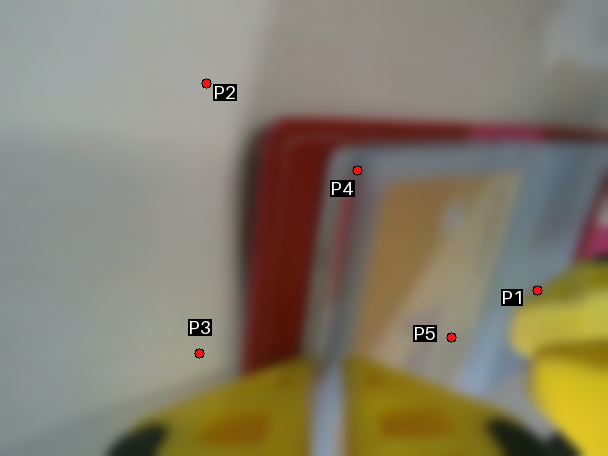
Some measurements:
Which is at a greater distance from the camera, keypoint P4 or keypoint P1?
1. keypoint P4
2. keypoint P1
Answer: 2. keypoint P1
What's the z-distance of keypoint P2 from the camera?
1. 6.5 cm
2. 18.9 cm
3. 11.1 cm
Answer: 1. 6.5 cm
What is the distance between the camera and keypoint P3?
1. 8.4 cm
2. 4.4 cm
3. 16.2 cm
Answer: 1. 8.4 cm
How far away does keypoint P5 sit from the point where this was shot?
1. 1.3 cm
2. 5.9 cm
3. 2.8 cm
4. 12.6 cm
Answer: 4. 12.6 cm
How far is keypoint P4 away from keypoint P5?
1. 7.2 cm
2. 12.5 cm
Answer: 1. 7.2 cm
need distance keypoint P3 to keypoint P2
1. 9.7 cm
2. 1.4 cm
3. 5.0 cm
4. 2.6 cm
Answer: 3. 5.0 cm
